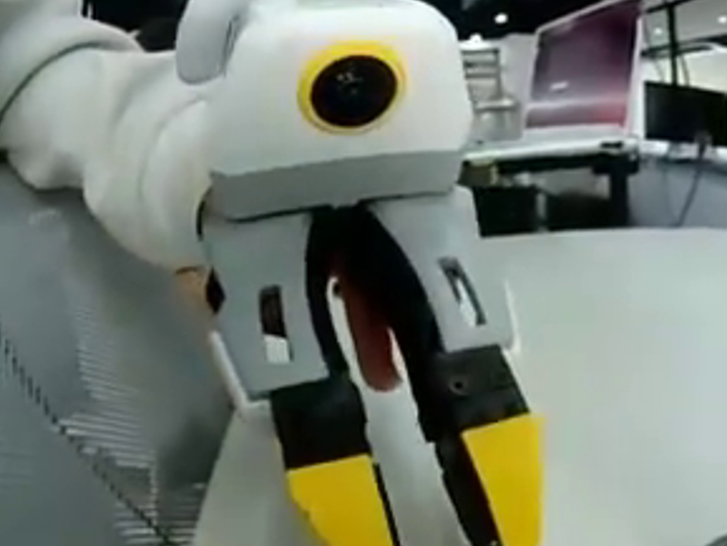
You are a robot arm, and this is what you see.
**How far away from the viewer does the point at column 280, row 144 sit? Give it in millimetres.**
139 mm

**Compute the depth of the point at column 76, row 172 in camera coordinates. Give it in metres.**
0.282 m

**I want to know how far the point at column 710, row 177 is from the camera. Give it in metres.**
1.797 m

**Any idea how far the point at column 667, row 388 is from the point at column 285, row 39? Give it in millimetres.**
233 mm

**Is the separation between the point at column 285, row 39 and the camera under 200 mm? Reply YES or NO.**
YES

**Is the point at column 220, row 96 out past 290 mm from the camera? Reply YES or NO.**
NO

